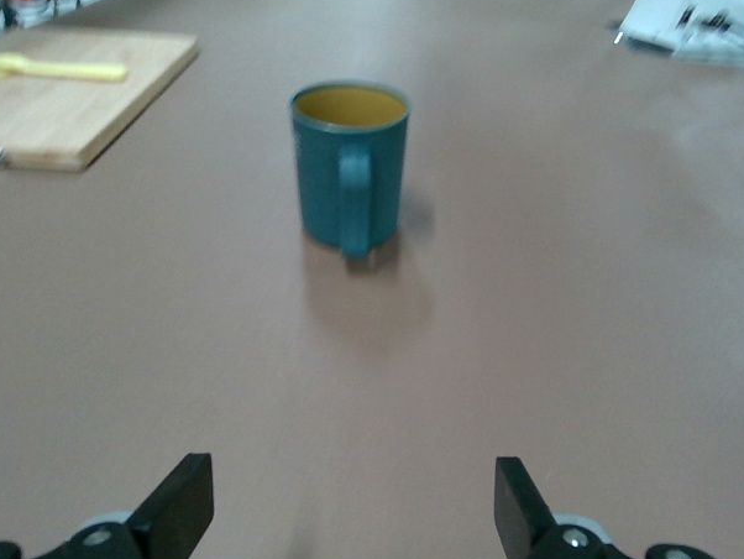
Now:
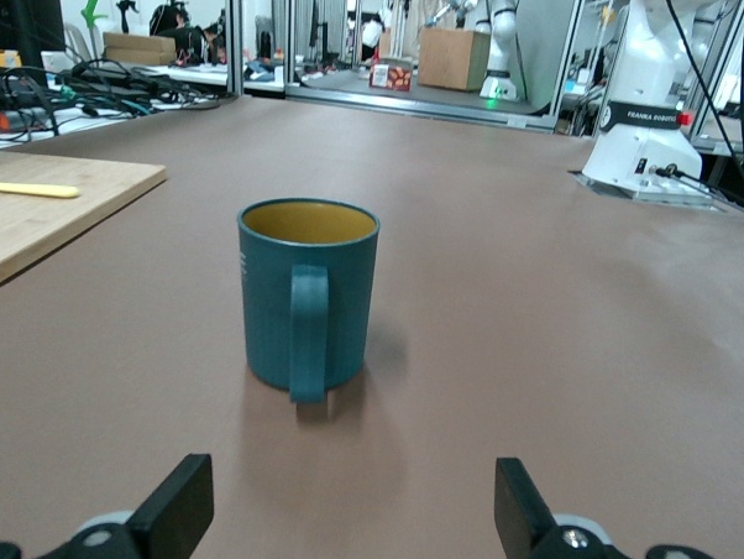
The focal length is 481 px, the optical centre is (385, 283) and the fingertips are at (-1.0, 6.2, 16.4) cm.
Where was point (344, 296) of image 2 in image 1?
[381, 172]
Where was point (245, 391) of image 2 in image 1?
[303, 250]
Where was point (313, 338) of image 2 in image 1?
[358, 208]
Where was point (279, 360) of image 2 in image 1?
[330, 224]
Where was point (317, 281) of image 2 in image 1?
[360, 162]
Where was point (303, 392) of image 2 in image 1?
[351, 248]
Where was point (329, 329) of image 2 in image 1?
[371, 200]
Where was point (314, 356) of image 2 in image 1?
[359, 222]
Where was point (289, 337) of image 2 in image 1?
[339, 207]
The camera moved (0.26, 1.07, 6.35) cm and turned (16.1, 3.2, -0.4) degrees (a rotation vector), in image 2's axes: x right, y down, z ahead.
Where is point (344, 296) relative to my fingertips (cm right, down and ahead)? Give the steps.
Same point in image 1: (381, 172)
Lens distortion: small
Corrected for the turn = (381, 172) rotated by (-16.1, -3.2, 0.4) degrees = (355, 309)
Parallax in y = 309 − 296 = 13 px
Pixels from centre = 309 − 283 = 26 px
Depth = (focal length × move down − pixels from centre × move ahead) / parallax = (481 × 1.07 − 26 × 6.35) / 13 = (514.67 − 165.1) / 13 = 349.57 / 13 = 26.9 cm
Right of the camera = (x − centre x) × depth / focal length = (344 − 385) × 26.9 / 481 = -2.3 cm
Down from the camera = (y − centre y) × depth / focal length = (296 − 283) × 26.9 / 481 = 0.7 cm
From the fingertips = (right, down, depth) − fingertips = (-2.3, 0.7, 26.9) − (-1.0, 6.2, 16.4) = (-1.3, -5.5, 10.5) cm
Between the fingers? no
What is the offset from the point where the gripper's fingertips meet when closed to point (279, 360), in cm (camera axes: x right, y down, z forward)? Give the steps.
Same point in image 1: (330, 224)
Lens distortion: small
Corrected for the turn = (330, 224) rotated by (-16.1, -3.2, 0.4) degrees = (302, 360)
Parallax in x = 302 − 279 = 23 px
Pixels from centre = 302 − 385 = -83 px
Depth = (focal length × move right − pixels from centre × move ahead) / parallax = (481 × 0.26 − (-83) × 6.35) / 23 = (125.06 − (-527.05)) / 23 = 652.11 / 23 = 28.4 cm
Right of the camera = (x − centre x) × depth / focal length = (279 − 385) × 28.4 / 481 = -6.3 cm
Down from the camera = (y − centre y) × depth / focal length = (360 − 283) × 28.4 / 481 = 4.5 cm
From the fingertips = (right, down, depth) − fingertips = (-6.3, 4.5, 28.4) − (-1.0, 6.2, 16.4) = (-5.3, -1.7, 12.0) cm
Between the fingers? no
